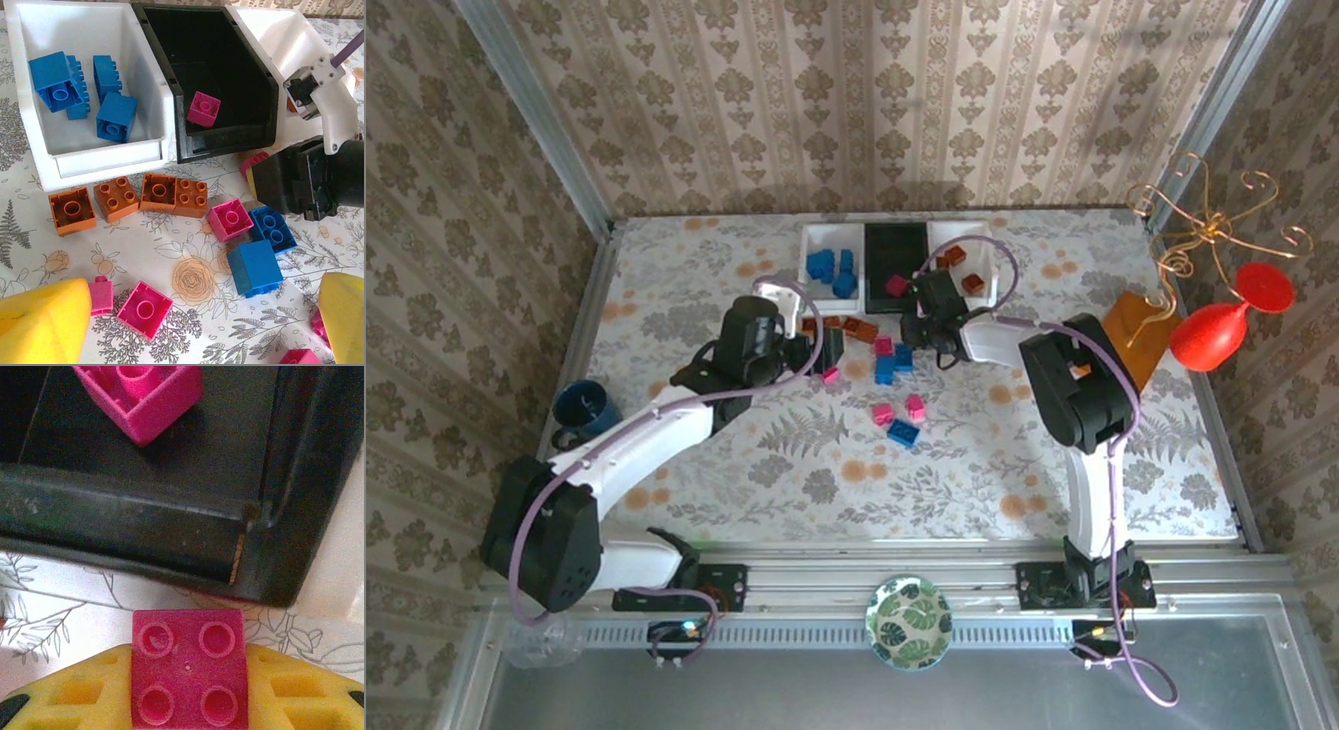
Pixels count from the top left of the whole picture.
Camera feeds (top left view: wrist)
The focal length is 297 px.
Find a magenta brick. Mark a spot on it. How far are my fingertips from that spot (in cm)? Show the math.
Where the fingertips would meet: at (204, 290), depth: about 9.4 cm
Magenta brick: at (143, 309), depth: about 22.3 cm
Ahead = object depth - fingertip depth = 22.3 - 9.4 = 12.9 cm
Right of the fingertips: about -4.4 cm
Down from the fingertips: about 6.2 cm
Total distance = sqrt(ahead^2 + right^2 + down^2) = sqrt(12.9^2 + (-4.4)^2 + 6.2^2) = 15.0 cm
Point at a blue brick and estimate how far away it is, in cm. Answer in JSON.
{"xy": [255, 267], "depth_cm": 25.2}
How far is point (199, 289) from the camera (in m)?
0.263
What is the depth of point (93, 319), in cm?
22.9
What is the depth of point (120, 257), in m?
0.259
